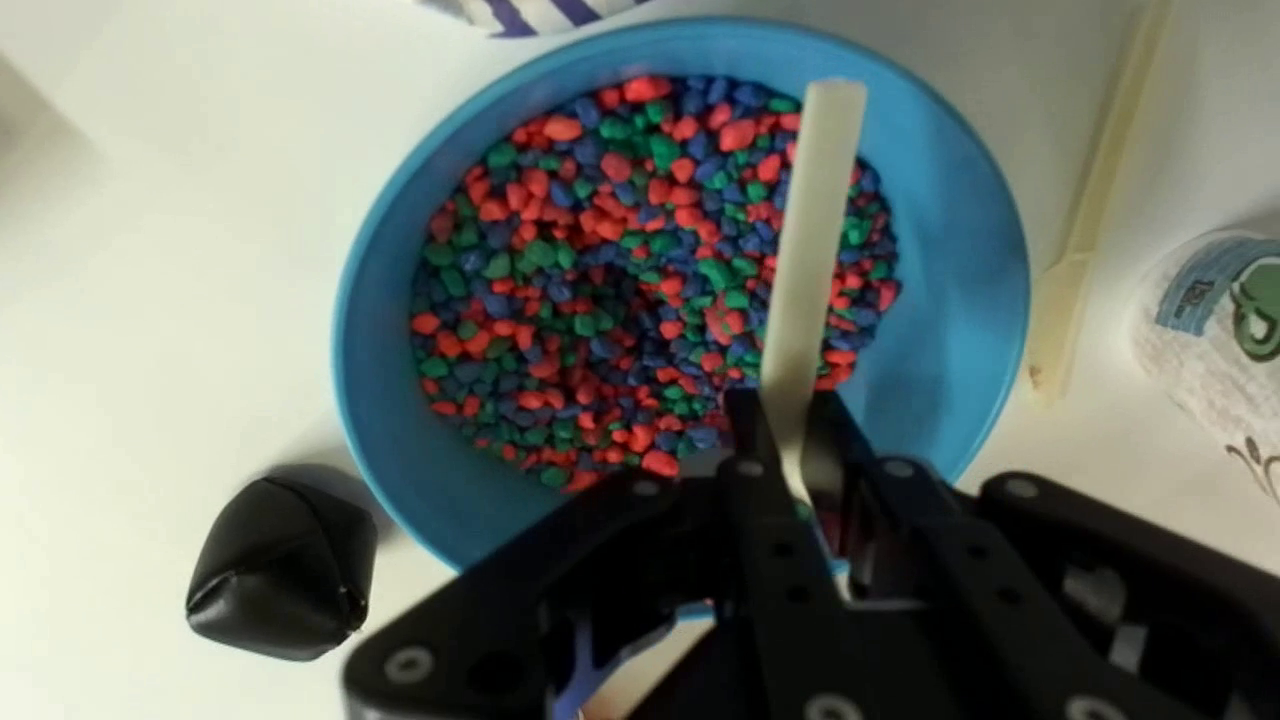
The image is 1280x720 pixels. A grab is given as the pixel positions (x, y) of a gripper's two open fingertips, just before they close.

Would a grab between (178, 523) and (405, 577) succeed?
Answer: Yes

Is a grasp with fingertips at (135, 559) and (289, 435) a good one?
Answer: No

